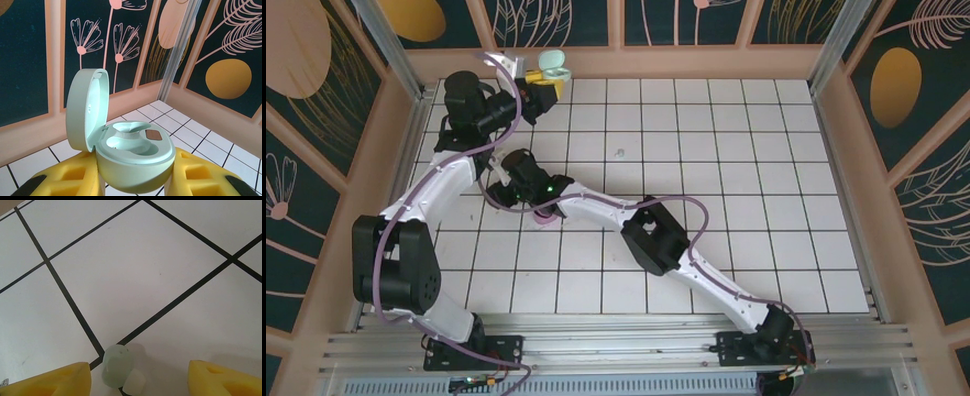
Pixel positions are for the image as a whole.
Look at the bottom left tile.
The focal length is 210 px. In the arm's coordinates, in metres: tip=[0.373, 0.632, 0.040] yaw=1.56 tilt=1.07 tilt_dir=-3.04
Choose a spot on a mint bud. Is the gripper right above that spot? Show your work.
Mint bud: pixel (117, 365)
Where the gripper would land: (146, 380)
Offset right in the image: about -0.014 m
Offset up in the image: about 0.008 m
Image right, in the arm's axes = (cos(yaw), sin(yaw)) = (cos(1.56), sin(1.56)) = (0.011, 1.000)
Image up, in the arm's axes = (-sin(yaw), cos(yaw)) = (-1.000, 0.011)
Move = offset right * image right + offset up * image up = -0.014 * (0.011, 1.000) + 0.008 * (-1.000, 0.011) = (-0.008, -0.014) m
Goal = tip + move = (0.373, 0.632) + (-0.008, -0.014) = (0.365, 0.618) m
Distance to move = sqrt((-0.008)^2 + (-0.014)^2) = 0.016 m
Lined up (within 0.02 m)? 0.016 < 0.02, so yes
